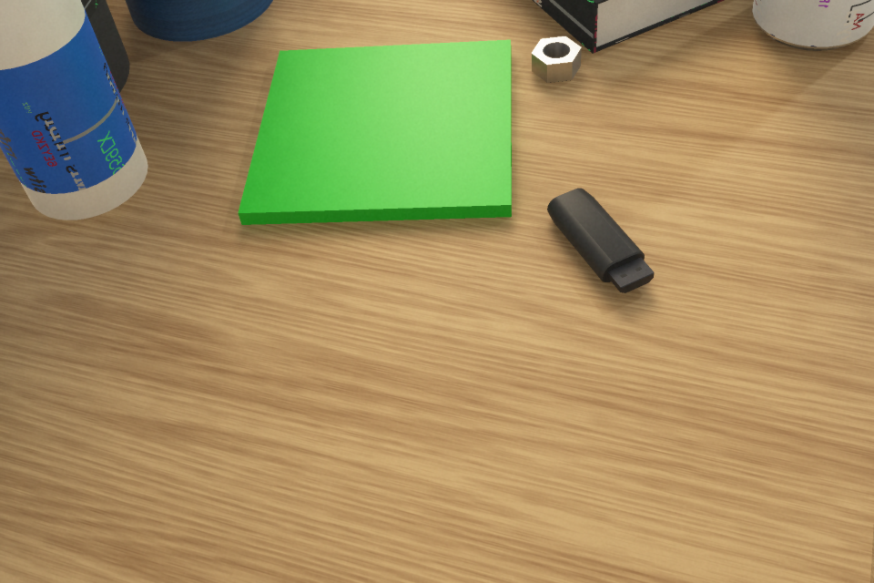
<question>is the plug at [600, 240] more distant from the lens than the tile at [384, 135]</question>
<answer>No</answer>
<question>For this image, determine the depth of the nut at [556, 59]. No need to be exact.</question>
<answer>427 mm</answer>
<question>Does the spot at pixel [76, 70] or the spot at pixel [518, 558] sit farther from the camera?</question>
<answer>The spot at pixel [76, 70]</answer>
